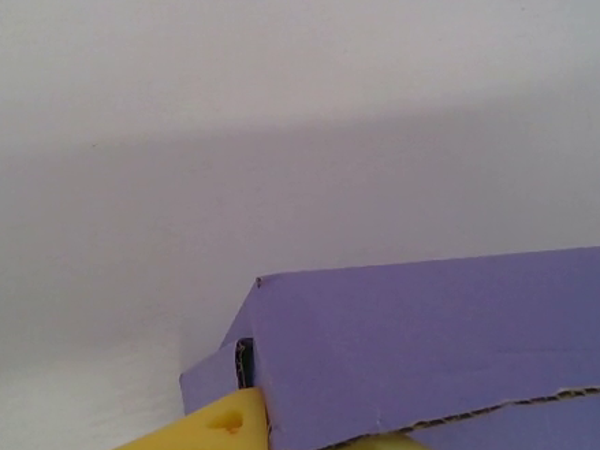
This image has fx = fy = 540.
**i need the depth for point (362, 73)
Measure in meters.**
0.237

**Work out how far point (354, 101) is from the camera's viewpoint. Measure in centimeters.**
23.2

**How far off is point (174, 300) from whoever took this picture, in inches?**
7.6

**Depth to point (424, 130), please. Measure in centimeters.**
24.0

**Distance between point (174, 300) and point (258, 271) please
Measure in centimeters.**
3.4

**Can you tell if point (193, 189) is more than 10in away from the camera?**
No.

